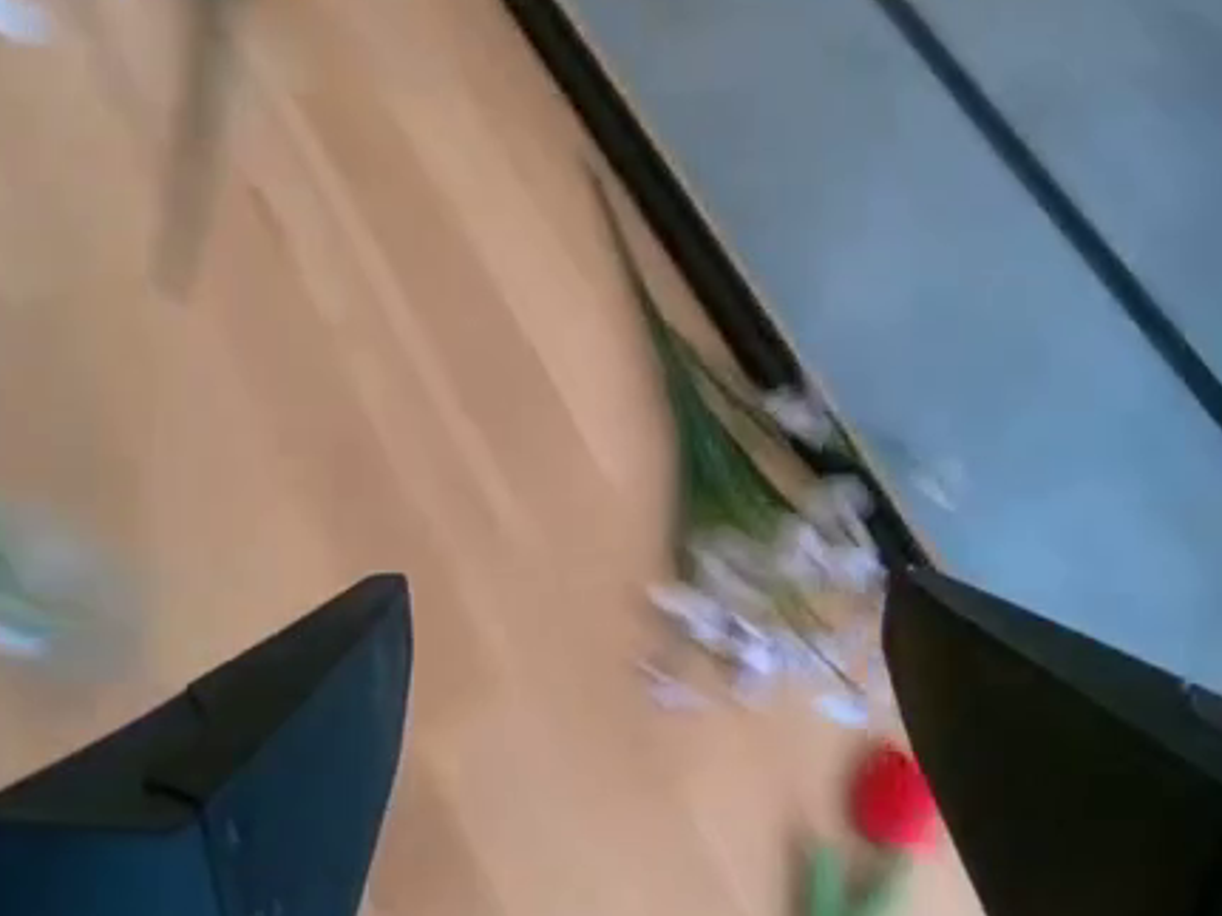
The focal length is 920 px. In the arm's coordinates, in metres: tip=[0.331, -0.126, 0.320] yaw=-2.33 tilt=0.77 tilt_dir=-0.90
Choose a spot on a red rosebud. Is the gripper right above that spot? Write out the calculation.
Red rosebud: at (886, 798)
Spot straight below the gripper: (471, 790)
Error right in the picture ≈ 0.194 m
Error up in the picture ≈ -0.003 m
Picture right, in the arm's axes = (cos(yaw), sin(yaw)) = (cos(-2.33), sin(-2.33)) = (-0.688, -0.725)
Picture up, in the arm's axes = (-sin(yaw), cos(yaw)) = (0.725, -0.688)
Move = error right × picture right + error up × picture up = 0.194 × (-0.688, -0.725) + (-0.003) × (0.725, -0.688) = (-0.136, -0.139) m
New position = tip + move = (0.331, -0.126) + (-0.136, -0.139) = (0.195, -0.265) m
Length of the move = √((-0.136)² + (-0.139)²) = 0.194 m
Lined up (within 0.02 m)? 0.194 ≥ 0.02, so no
